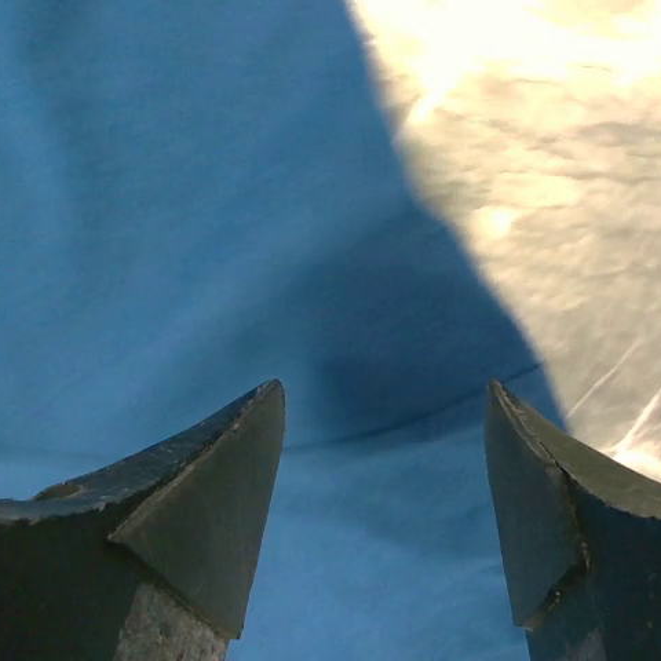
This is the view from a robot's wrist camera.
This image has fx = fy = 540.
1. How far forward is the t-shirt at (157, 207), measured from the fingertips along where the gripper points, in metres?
0.039m.
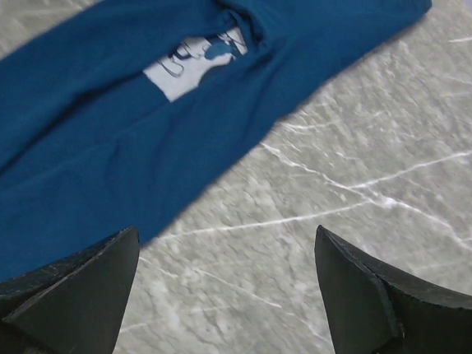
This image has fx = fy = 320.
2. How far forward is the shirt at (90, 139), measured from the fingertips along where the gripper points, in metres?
0.163m.
